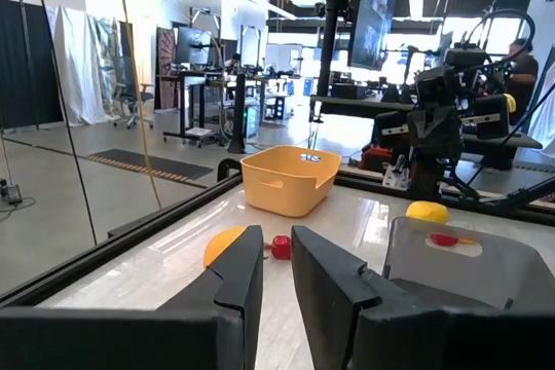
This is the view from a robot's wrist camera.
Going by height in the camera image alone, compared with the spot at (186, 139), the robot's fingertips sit lower.
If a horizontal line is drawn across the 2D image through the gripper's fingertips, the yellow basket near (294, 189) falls above it.
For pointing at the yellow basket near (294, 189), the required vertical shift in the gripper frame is down.
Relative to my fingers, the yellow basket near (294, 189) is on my right.
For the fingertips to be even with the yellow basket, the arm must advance 41.8 cm.
